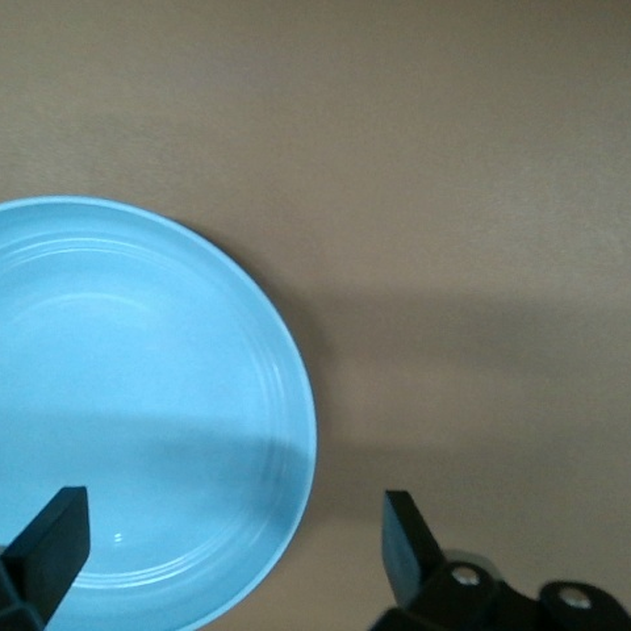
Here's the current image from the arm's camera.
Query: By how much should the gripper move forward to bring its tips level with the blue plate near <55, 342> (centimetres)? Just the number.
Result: 6.5
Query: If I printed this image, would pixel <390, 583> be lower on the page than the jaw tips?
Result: yes
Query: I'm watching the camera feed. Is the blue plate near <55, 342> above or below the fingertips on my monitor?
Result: above
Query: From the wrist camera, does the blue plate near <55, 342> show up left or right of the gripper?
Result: left
